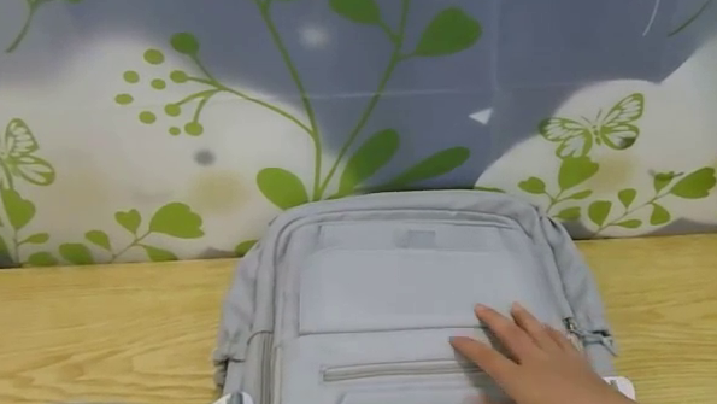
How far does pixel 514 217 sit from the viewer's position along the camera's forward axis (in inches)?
25.47

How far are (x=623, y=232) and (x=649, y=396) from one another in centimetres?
27.0

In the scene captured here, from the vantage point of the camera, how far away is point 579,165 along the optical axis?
0.674 m

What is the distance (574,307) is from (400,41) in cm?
32.5

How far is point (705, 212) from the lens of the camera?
28.73 inches

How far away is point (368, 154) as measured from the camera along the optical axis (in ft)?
2.146

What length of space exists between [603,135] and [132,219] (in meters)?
0.526

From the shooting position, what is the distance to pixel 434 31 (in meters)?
0.552

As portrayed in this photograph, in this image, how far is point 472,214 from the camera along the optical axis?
0.648 m

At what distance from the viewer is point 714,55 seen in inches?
22.85

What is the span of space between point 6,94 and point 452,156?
43.3 centimetres

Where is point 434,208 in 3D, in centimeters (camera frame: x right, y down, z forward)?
(8.4, 0.8, 65.4)

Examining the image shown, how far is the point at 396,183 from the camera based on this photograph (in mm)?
692

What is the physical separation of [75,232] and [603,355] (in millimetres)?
568

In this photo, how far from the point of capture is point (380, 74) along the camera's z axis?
58.3 centimetres

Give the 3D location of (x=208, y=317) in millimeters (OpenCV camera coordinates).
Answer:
(-152, 134, 678)

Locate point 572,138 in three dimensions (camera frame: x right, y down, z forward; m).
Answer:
(0.238, -0.079, 0.645)
